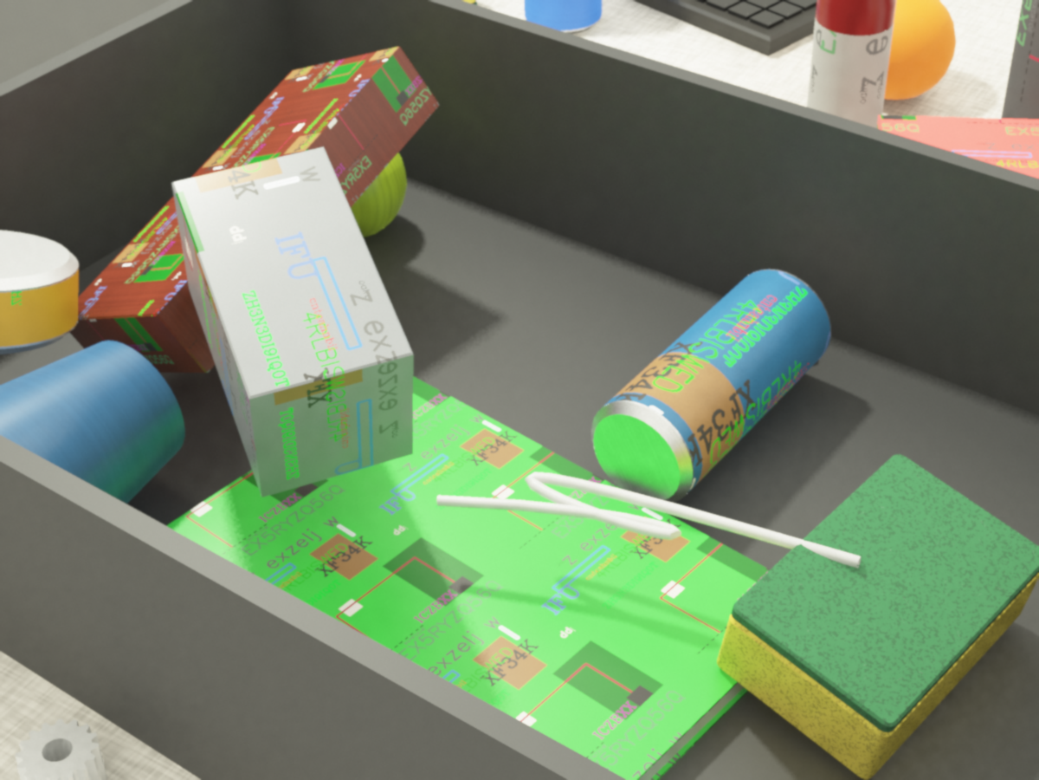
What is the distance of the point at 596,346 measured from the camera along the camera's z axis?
0.864 metres

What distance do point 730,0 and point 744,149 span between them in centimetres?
34.3

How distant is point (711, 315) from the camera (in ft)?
2.597

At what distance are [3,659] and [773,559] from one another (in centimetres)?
32.7

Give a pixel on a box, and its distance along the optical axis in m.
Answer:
(296,320), 0.662 m

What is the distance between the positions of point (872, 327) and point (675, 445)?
17.0 centimetres

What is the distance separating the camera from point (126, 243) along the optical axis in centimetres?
94.6

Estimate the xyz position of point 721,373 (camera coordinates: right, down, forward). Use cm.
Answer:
(9.0, -0.7, 75.7)

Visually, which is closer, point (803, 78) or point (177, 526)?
point (177, 526)

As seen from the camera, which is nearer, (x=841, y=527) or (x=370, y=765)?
(x=370, y=765)

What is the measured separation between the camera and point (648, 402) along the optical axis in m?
0.735

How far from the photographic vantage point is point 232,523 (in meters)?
0.743

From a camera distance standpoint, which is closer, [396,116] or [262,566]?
[262,566]

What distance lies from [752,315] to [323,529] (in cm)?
22.0

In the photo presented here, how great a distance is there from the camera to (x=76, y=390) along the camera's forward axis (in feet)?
2.346

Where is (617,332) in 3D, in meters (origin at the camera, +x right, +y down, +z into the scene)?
(0.050, -0.029, 0.873)

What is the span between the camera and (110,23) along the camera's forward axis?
4.342 feet

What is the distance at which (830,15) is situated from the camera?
3.140 feet

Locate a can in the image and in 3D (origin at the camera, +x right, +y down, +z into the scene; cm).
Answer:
[711,386], at (8.4, -0.2, 75.0)
